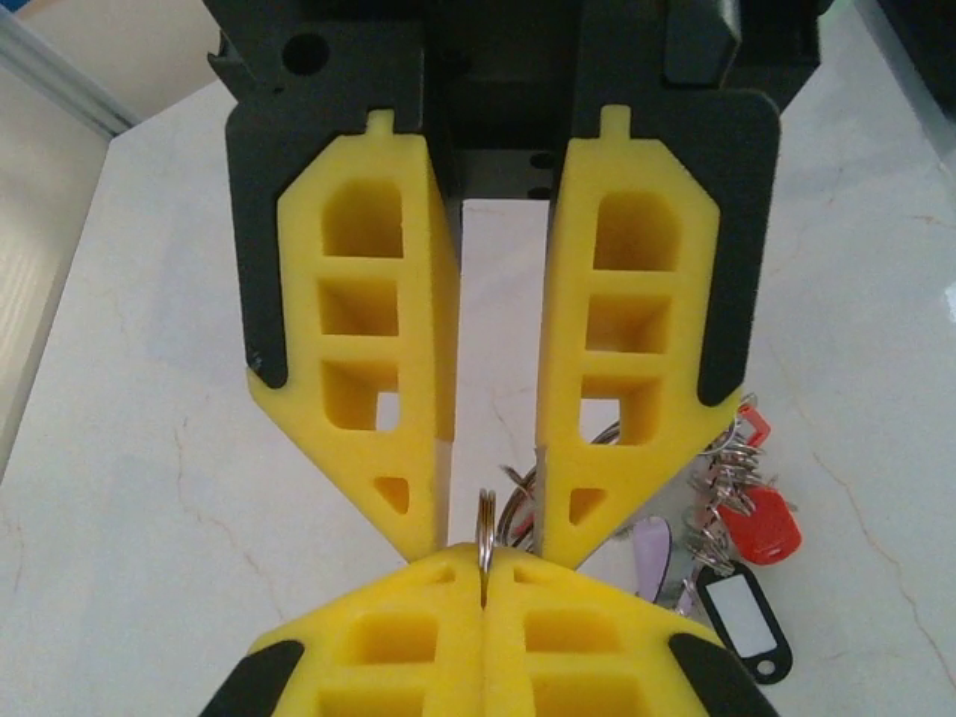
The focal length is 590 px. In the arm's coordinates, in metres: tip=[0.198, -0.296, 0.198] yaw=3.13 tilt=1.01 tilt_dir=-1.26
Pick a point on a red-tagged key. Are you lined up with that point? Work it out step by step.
Red-tagged key: at (765, 537)
Where the gripper would land if lowered vertically: (488, 576)
Error right in the image ≈ 0.034 m
Error up in the image ≈ 0.029 m
Image right, in the arm's axes = (cos(yaw), sin(yaw)) = (cos(3.13), sin(3.13)) = (-1.000, 0.012)
Image up, in the arm's axes = (-sin(yaw), cos(yaw)) = (-0.012, -1.000)
Move = error right × image right + error up × image up = 0.034 × (-1.000, 0.012) + 0.029 × (-0.012, -1.000) = (-0.034, -0.029) m
Goal = tip + move = (0.198, -0.296) + (-0.034, -0.029) = (0.164, -0.325) m
Length of the move = √((-0.034)² + (-0.029)²) = 0.045 m
Lined up (within 0.02 m)? 0.045 ≥ 0.02, so no
